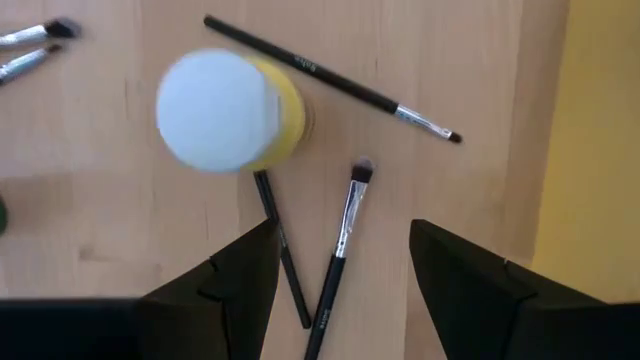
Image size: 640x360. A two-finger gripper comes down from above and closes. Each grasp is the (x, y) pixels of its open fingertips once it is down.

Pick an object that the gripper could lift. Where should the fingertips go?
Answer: [[247, 196], [260, 33]]

